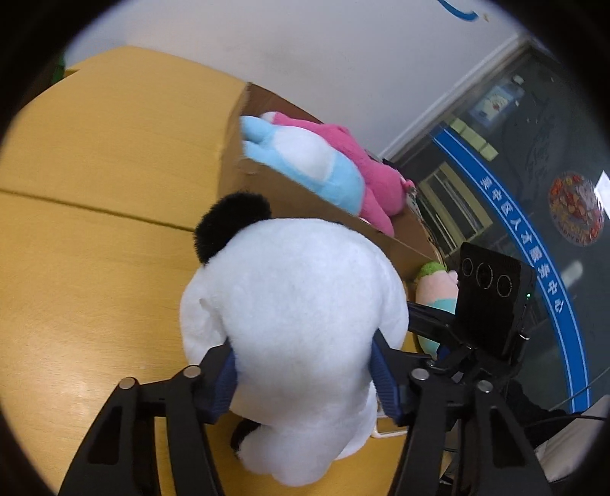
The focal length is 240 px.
Range to pixel column 471, row 224?
Answer:
approximately 86.4 centimetres
Range to pixel column 328, row 248?
Answer:
approximately 10.9 centimetres
Range to pixel column 189, row 160?
Answer:
approximately 27.6 centimetres
Range to pixel column 280, row 276?
Answer:
approximately 10.3 centimetres
Range to pixel column 242, row 285?
Answer:
approximately 10.4 centimetres
